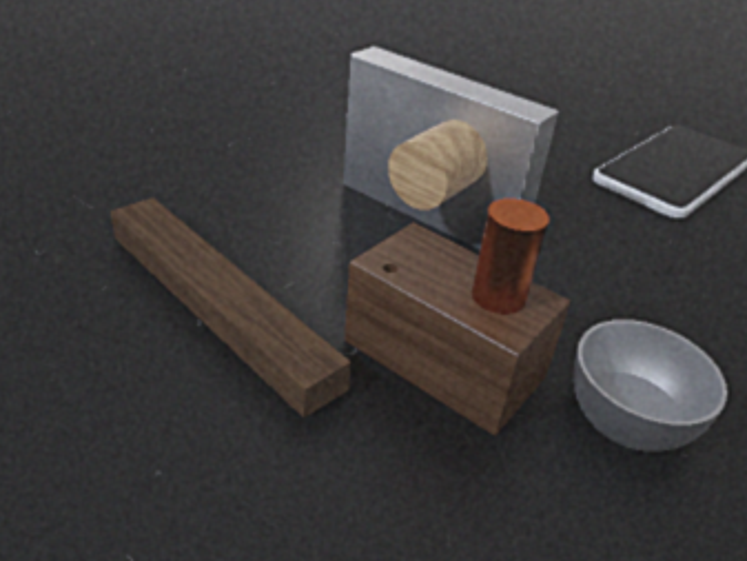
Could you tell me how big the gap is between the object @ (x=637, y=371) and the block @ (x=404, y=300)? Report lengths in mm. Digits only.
10

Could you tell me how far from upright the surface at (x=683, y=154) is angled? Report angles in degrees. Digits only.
90

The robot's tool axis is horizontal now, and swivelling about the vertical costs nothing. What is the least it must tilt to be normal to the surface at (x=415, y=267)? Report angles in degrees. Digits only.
90

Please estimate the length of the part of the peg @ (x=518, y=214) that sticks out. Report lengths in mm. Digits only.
43

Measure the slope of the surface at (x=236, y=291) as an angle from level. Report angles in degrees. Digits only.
0

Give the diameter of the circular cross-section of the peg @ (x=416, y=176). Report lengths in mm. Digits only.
39

